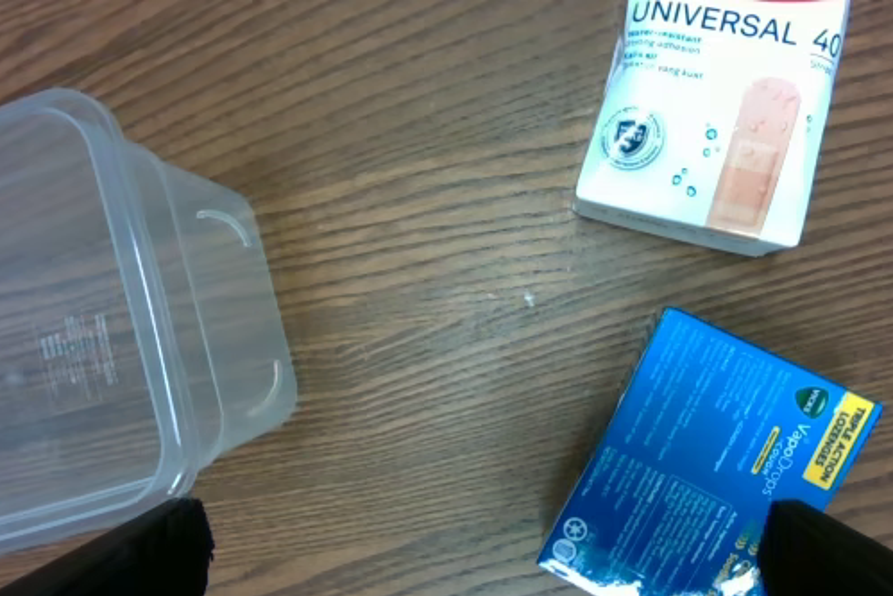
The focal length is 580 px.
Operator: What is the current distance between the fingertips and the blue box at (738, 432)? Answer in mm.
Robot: 147
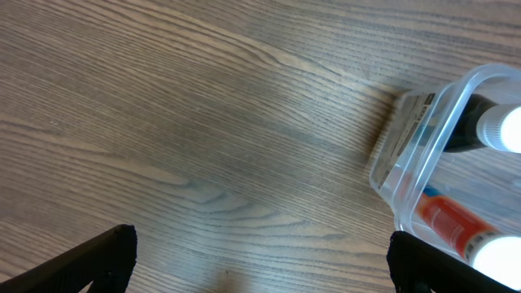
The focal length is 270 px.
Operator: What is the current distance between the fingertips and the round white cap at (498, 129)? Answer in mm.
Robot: 165
